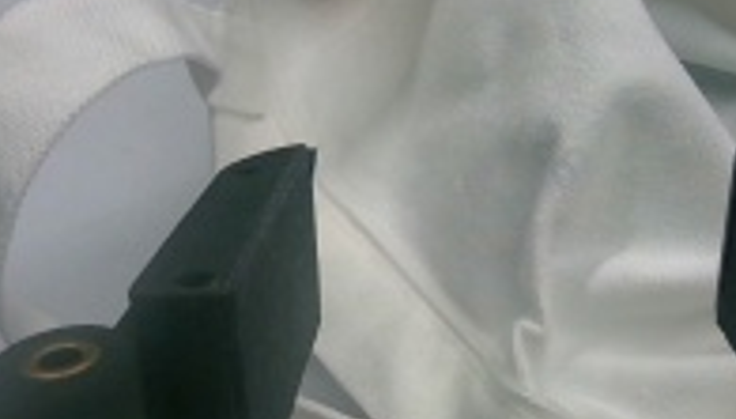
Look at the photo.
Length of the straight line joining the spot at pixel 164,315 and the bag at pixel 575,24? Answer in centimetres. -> 14
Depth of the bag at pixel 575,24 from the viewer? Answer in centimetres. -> 19
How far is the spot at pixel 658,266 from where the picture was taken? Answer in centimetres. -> 18
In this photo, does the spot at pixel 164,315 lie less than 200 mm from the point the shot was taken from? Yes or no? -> Yes
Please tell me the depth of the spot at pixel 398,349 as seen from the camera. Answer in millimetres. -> 194
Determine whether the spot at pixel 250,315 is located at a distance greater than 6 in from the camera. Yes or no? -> No
